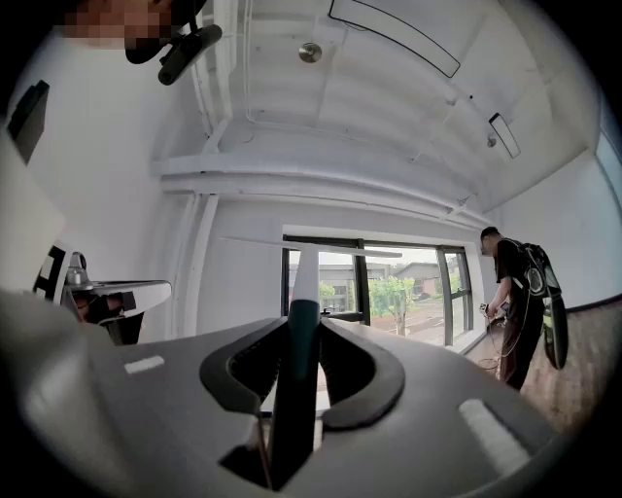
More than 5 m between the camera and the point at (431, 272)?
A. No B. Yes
A
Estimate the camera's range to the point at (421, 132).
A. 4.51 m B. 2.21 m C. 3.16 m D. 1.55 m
D
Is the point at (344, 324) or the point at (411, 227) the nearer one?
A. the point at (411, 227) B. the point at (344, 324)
B
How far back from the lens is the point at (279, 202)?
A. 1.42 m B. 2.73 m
A
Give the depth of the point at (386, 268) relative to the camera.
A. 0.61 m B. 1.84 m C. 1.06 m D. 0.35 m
B
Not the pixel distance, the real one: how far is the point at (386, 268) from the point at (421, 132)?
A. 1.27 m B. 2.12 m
B
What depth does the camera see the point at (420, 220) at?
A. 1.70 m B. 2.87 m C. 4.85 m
A
